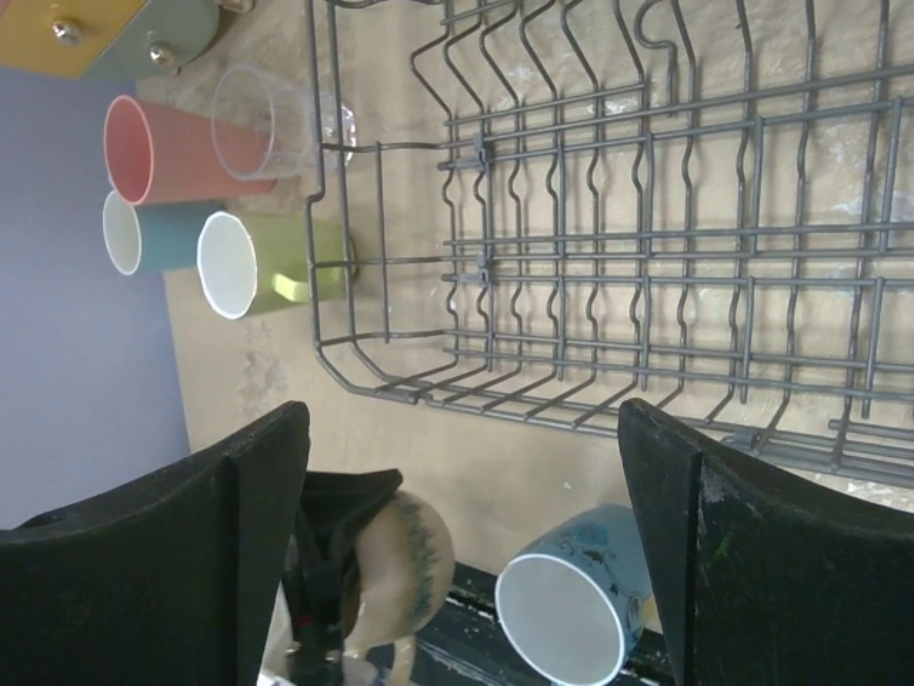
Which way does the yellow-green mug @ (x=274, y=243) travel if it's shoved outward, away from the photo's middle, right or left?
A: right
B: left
B
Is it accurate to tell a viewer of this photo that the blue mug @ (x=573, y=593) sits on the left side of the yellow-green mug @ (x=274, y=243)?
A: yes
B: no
B
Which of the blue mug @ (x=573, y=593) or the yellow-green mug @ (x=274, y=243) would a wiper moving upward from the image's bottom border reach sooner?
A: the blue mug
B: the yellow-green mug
A
